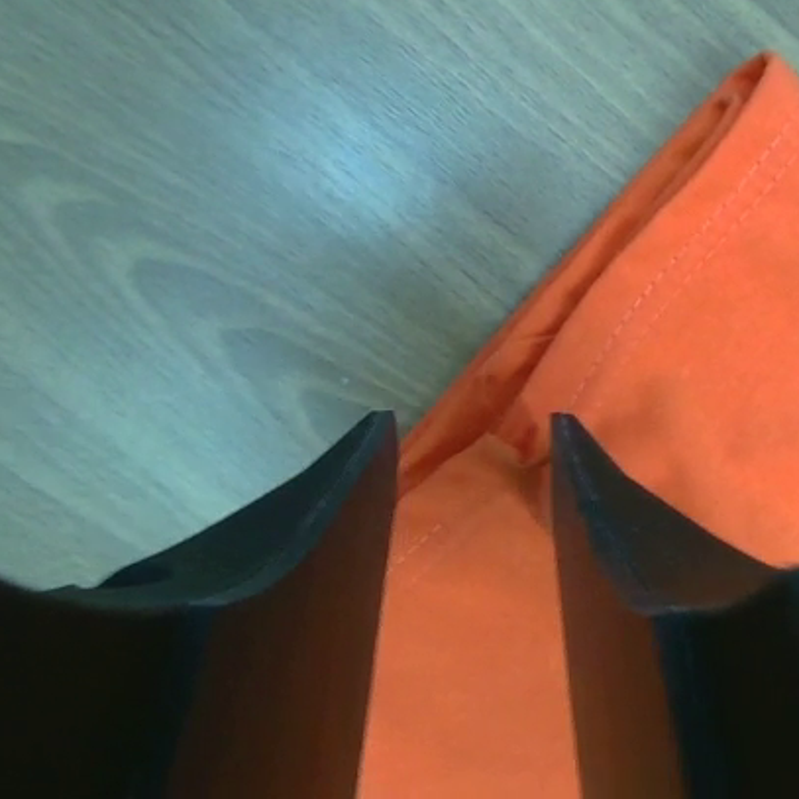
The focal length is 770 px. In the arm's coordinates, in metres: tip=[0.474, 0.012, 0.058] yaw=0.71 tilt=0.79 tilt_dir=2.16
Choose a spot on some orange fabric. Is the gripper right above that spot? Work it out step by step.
Orange fabric: pixel (780, 328)
Spot straight below the gripper: (459, 401)
Offset right in the picture ≈ 0.081 m
Offset up in the picture ≈ 0.016 m
Picture right, in the arm's axes = (cos(yaw), sin(yaw)) = (cos(0.71), sin(0.71)) = (0.758, 0.652)
Picture up, in the arm's axes = (-sin(yaw), cos(yaw)) = (-0.652, 0.758)
Move = offset right × picture right + offset up × picture up = 0.081 × (0.758, 0.652) + 0.016 × (-0.652, 0.758) = (0.051, 0.065) m
Target = tip + move = (0.474, 0.012) + (0.051, 0.065) = (0.525, 0.077) m
Length of the move = √(0.051² + 0.065²) = 0.083 m
Lined up (within 0.02 m)? 0.083 ≥ 0.02, so no
